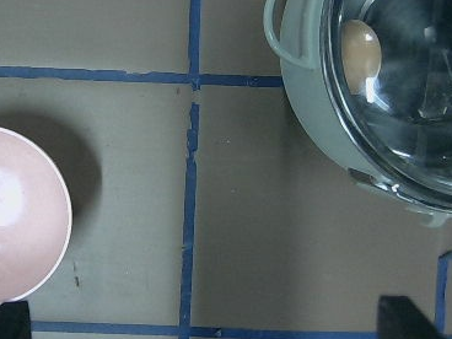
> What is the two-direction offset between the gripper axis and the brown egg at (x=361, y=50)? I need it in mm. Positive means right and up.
(+145, +70)
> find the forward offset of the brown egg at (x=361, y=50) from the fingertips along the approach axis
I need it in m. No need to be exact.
0.29
